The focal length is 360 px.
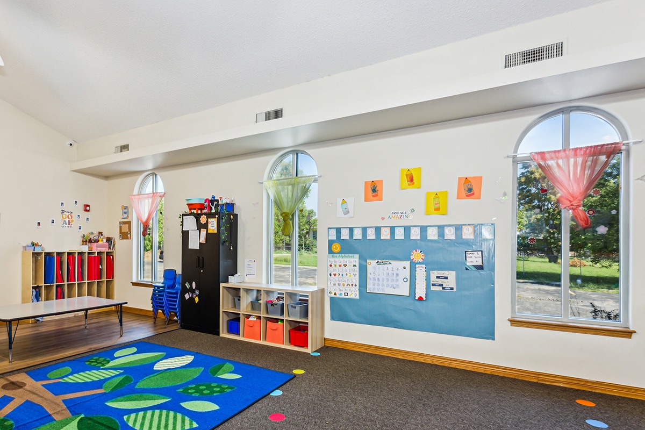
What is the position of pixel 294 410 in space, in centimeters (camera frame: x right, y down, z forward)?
(-22, 153, 285)

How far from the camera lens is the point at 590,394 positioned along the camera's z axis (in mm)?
3182

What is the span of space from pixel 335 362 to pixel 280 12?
3563 millimetres

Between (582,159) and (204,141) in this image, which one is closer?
(582,159)

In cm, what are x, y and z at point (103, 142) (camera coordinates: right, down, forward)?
(-388, -128, 643)

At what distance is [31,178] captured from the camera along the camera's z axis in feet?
20.3

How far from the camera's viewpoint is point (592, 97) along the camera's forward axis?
10.9ft

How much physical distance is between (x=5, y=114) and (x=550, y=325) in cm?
814

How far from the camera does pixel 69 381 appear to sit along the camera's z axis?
3332 millimetres

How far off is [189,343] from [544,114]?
4784 mm

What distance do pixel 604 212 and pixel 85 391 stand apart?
4.91m

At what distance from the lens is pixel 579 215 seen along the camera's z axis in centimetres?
344

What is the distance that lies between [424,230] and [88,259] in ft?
19.9

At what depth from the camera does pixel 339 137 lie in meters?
4.63

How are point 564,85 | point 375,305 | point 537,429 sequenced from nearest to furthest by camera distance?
point 537,429, point 564,85, point 375,305

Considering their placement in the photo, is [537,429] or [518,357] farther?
[518,357]

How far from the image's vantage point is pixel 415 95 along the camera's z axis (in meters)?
3.43

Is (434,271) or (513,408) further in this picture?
(434,271)

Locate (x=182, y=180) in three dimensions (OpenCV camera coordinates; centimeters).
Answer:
(-239, -58, 620)

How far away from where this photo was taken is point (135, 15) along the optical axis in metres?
3.67

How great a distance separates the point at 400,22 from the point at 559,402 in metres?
3.52

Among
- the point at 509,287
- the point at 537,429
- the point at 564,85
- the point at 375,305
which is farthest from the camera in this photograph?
the point at 375,305

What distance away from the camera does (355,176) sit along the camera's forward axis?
14.9 feet
